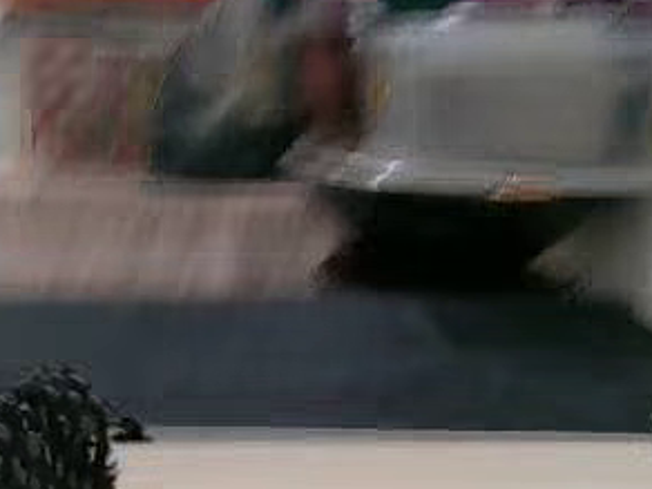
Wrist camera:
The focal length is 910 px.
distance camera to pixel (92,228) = 45.4 inches
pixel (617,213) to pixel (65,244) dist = 26.5 inches
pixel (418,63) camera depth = 33.8 inches
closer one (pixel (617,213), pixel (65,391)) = pixel (65,391)
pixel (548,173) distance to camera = 32.1 inches
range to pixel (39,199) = 45.0 inches
